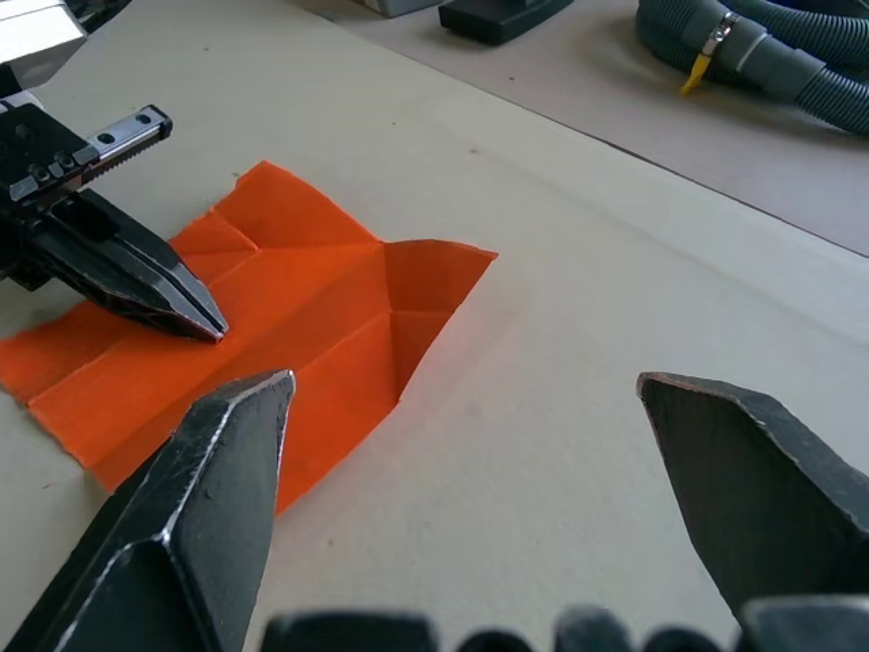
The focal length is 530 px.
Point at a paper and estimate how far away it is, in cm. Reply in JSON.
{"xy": [333, 304], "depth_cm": 21.5}
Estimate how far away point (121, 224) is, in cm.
20.1
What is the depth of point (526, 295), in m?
0.206
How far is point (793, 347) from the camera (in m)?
0.192
